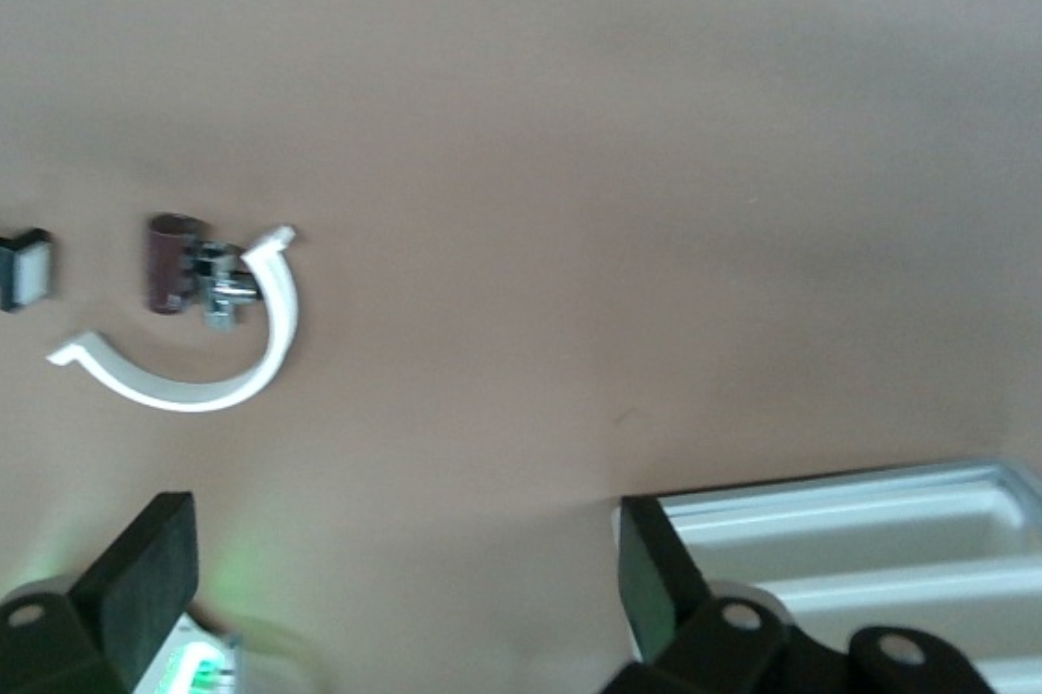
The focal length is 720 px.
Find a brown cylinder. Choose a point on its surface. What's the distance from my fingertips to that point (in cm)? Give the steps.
Where the fingertips would meet: pixel (408, 535), depth ≈ 16.4 cm
Brown cylinder: pixel (173, 232), depth ≈ 45.0 cm
Ahead = object depth − fingertip depth = 45.0 − 16.4 = 28.6 cm
Right of the fingertips ≈ -16.5 cm
Down from the fingertips ≈ -8.2 cm
Distance = √(ahead² + right² + down²) = √(28.6² + (-16.5)² + (-8.2)²) = 34.0 cm
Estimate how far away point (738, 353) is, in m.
0.489
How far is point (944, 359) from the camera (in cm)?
48.2
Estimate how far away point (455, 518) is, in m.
0.570
